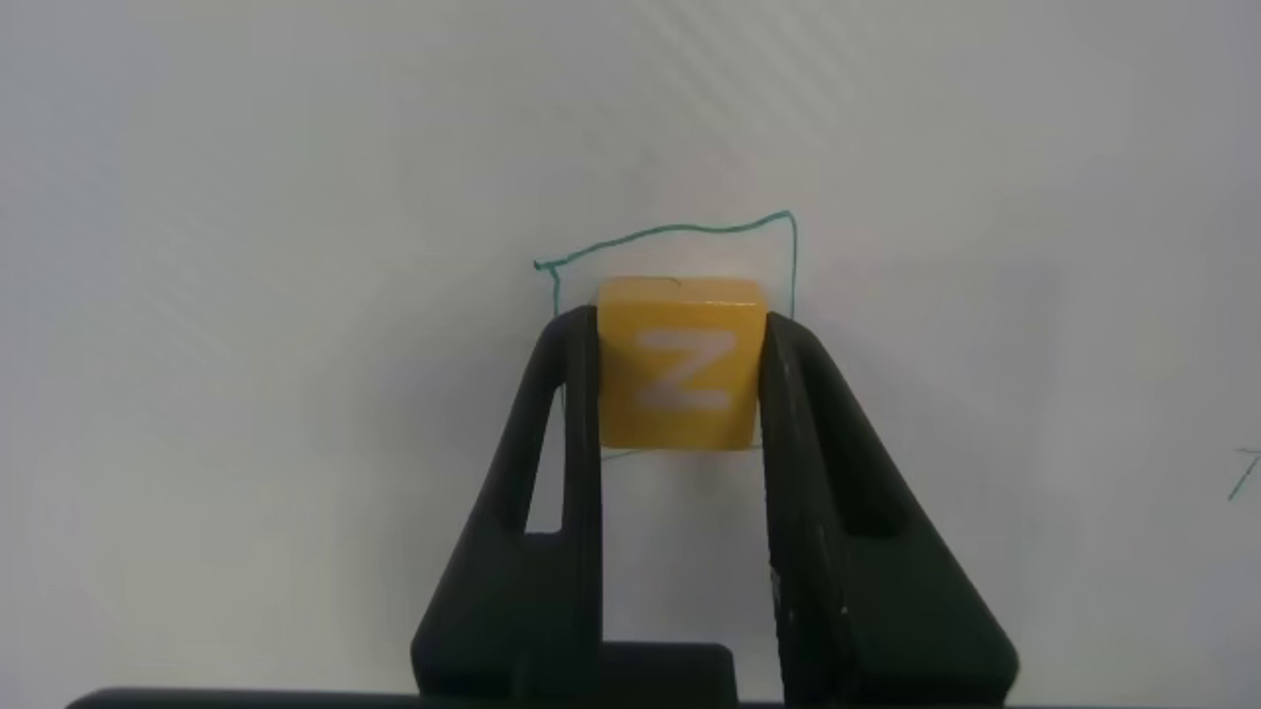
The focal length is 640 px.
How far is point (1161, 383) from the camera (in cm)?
13.8
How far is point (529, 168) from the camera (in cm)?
11.6
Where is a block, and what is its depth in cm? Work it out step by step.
Position in the image: (680, 323)
Opposite edges: (682, 278), (682, 448)
Size in the image = 448 - 278 = 170 px
Actual size: about 3.2 cm
Distance from the camera = focal length * actual size / size in the image = 640 * 3.2 / 170 = 12.0 cm
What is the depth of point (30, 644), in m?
0.16
